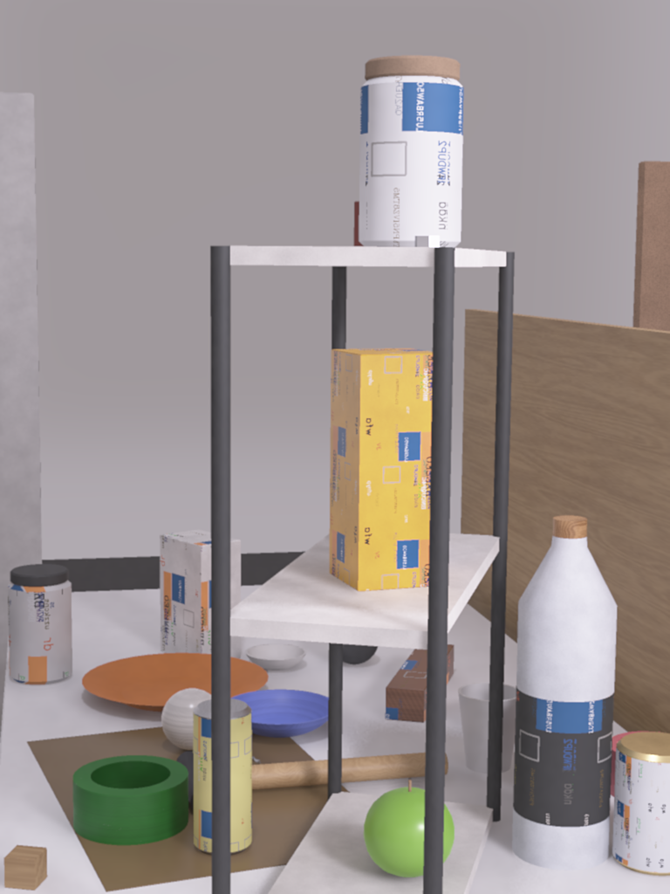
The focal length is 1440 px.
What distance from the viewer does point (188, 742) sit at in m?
1.566

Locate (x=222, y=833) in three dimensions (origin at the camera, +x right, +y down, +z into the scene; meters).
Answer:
(-0.083, 0.284, 1.058)

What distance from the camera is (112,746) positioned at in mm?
1599

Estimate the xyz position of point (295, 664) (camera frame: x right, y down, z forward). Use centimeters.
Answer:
(-5.3, 28.8, 190.8)

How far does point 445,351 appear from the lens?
0.976 meters

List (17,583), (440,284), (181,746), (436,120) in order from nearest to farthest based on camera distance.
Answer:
(440,284) → (436,120) → (181,746) → (17,583)

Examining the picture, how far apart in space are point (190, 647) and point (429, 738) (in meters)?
0.964

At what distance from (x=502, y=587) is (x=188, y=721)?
0.406m

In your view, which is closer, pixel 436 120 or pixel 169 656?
pixel 436 120

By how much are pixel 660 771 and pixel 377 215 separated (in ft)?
1.801

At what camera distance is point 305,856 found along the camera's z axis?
127.6 cm

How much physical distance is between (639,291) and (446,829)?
252.6 cm

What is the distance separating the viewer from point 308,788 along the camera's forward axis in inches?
58.16

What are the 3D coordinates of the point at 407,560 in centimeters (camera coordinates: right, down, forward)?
(5.8, 8.9, 113.9)

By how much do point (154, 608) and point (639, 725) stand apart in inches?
32.43

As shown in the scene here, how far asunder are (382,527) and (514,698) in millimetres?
466

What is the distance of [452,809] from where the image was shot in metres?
1.389

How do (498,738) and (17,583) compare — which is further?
(17,583)

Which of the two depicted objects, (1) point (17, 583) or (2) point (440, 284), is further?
(1) point (17, 583)

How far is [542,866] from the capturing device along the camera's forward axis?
129.3 centimetres

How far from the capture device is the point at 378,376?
1111 millimetres

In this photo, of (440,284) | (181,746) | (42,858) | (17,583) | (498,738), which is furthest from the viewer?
(17,583)

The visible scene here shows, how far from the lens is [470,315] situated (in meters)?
2.399
